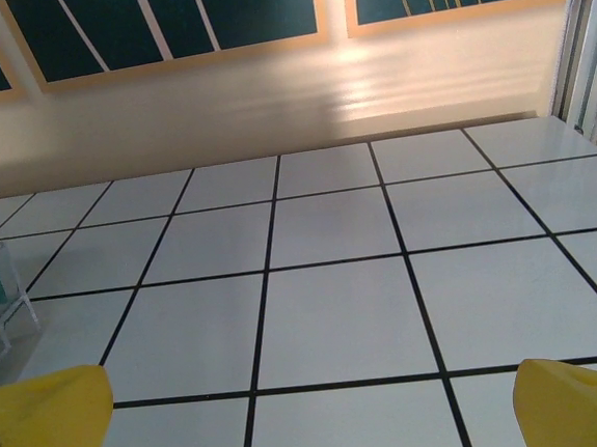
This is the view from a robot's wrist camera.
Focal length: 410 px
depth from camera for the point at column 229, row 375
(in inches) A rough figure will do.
Looking through the camera, the point at column 229, row 375 is about 9 in away.
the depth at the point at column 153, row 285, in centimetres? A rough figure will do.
The point at column 153, row 285 has a depth from the camera of 31 cm.
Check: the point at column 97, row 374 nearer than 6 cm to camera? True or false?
False.
